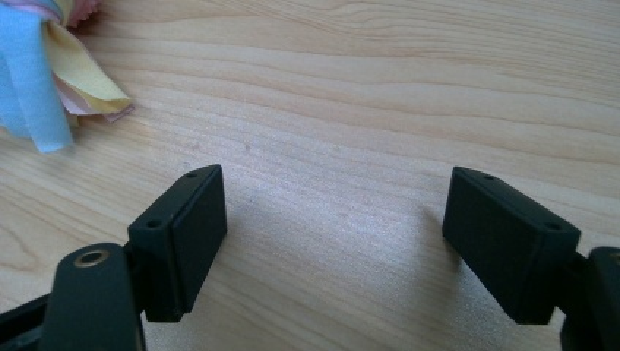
The camera sees the spot at x=499, y=108 at a depth of 12.8 cm.
Between the spot at x=380, y=157 and the spot at x=280, y=266, the distance is 5.3 cm.
In this image, the depth of the spot at x=421, y=89 is roughly 13.3 cm.
The straight-line distance between the spot at x=499, y=108 and the spot at x=573, y=21 is 7.6 cm.
Weighing the spot at x=280, y=266 against the spot at x=208, y=31 for camera distance, the nearer is the spot at x=280, y=266.
Measured from the camera, the spot at x=573, y=21 is 15.4 cm away.
From the viewpoint of this photo, the spot at x=467, y=94 is 13.2 cm away.
Between the spot at x=467, y=94 and the spot at x=208, y=31, the distance is 12.0 cm.
